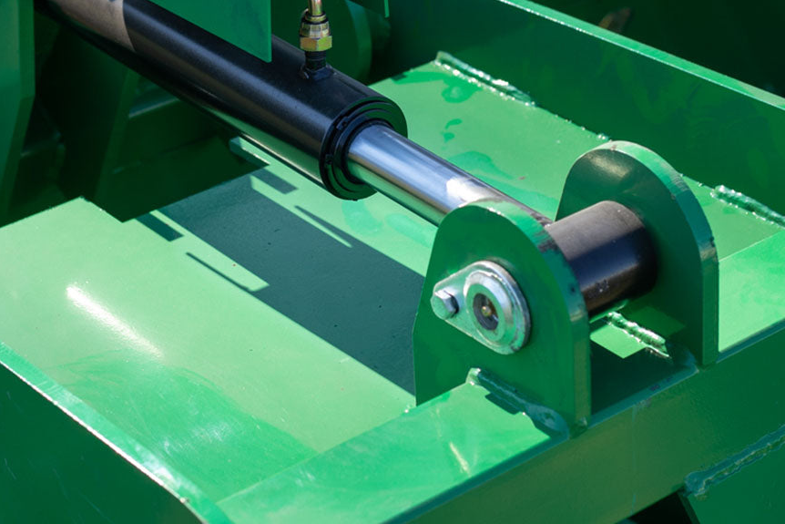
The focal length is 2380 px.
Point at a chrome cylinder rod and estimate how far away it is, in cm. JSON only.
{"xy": [417, 174], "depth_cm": 166.2}
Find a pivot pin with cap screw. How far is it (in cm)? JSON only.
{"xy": [484, 306], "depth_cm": 154.8}
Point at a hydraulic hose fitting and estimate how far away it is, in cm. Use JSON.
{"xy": [310, 22], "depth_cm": 170.3}
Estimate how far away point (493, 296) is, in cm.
152.9
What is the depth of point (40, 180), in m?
2.108
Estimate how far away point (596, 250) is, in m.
1.534
